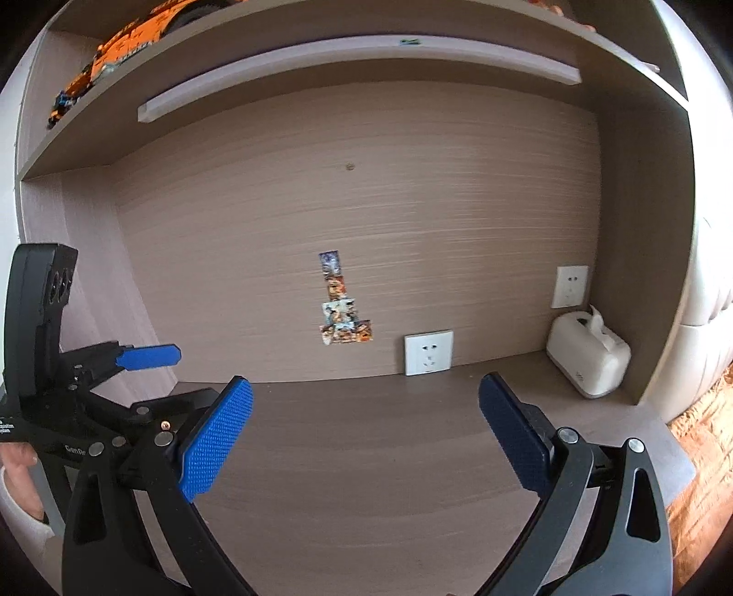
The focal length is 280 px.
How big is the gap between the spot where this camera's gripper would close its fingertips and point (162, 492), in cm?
10.1

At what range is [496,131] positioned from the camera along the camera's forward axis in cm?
34.1

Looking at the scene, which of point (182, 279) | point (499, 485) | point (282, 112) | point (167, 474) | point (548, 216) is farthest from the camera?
point (182, 279)

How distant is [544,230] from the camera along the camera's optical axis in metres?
0.404

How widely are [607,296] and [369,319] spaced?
0.472 meters

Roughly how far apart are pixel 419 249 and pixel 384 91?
0.248 metres

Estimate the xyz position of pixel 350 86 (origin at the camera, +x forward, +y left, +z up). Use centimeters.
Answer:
(31.6, 2.1, 30.4)

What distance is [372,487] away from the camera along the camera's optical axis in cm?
30.6

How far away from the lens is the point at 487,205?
39.1 centimetres

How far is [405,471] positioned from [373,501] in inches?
2.42

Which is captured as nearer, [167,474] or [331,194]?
[167,474]

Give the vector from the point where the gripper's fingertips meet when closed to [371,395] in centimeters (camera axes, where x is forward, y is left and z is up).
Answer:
(34.3, -0.9, -12.8)

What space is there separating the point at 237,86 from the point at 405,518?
0.527 meters

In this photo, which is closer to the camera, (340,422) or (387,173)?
(387,173)

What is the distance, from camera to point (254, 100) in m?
0.311

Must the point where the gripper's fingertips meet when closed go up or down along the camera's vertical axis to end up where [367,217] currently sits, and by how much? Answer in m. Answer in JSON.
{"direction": "up", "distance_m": 0.159}

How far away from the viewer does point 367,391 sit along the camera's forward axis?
0.481 m

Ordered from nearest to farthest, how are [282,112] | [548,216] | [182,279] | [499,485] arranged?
[499,485] → [282,112] → [548,216] → [182,279]

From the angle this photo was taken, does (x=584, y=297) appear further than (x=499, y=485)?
Yes

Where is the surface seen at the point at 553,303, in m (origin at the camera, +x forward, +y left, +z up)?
(0.459, -0.365, -0.005)

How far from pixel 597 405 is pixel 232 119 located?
0.754 meters

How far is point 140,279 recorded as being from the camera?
42.9 centimetres

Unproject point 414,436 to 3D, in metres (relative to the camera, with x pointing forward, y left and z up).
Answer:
(0.379, -0.072, -0.200)

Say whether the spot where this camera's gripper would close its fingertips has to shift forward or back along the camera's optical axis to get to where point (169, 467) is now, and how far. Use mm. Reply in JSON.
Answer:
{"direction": "back", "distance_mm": 78}

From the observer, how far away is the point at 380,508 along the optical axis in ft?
0.903

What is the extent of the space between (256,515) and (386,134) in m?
0.545

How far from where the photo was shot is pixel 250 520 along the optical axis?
0.257 meters
